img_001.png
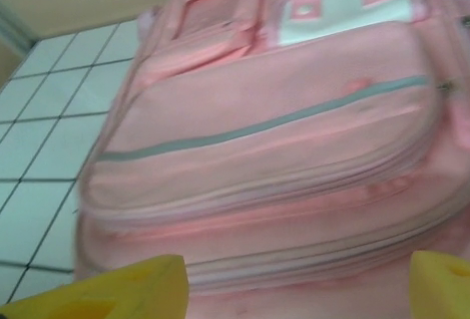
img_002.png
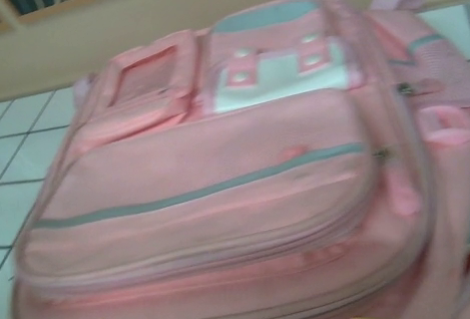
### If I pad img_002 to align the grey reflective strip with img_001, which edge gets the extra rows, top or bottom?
bottom

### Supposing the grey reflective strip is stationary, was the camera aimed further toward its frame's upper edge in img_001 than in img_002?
no

